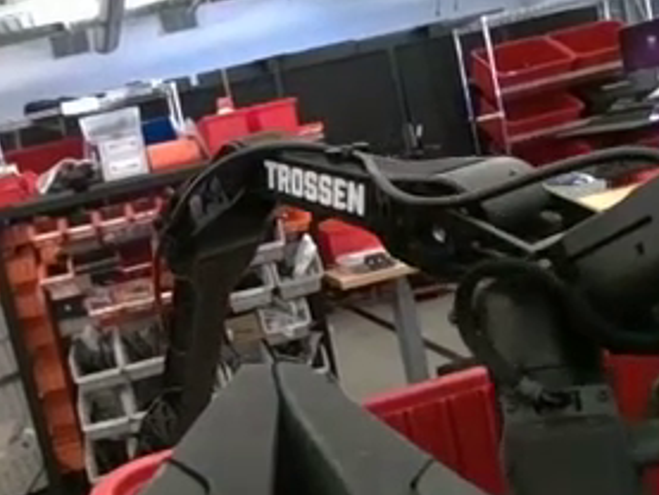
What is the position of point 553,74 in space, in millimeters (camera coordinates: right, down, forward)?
(1408, -1113, 5314)

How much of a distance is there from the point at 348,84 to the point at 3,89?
2.376 m

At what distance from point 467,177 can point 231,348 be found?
221.6 centimetres

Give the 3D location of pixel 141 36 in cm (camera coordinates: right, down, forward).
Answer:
(-132.4, -148.2, 528.8)

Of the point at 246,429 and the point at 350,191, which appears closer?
the point at 246,429

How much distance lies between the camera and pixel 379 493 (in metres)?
0.069

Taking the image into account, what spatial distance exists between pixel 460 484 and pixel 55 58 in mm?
5612

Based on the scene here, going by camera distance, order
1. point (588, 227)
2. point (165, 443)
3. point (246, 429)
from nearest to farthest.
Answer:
1. point (246, 429)
2. point (588, 227)
3. point (165, 443)

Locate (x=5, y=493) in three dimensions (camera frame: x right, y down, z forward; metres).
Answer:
(-1.345, 1.031, 3.006)

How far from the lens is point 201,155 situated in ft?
8.142

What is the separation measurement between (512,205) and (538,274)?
0.161 ft

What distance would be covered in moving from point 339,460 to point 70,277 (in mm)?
2653

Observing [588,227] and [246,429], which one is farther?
[588,227]

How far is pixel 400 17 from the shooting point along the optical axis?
223.09 inches

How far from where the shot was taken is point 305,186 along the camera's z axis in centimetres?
50.4

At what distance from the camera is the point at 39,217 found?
100.59 inches

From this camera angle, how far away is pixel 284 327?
2.544m

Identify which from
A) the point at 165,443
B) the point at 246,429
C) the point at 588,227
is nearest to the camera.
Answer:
the point at 246,429

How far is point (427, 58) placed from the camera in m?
5.350

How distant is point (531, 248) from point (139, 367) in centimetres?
219.4

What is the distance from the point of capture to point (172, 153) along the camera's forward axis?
247.8cm

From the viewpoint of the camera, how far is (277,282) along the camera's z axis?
253.3cm
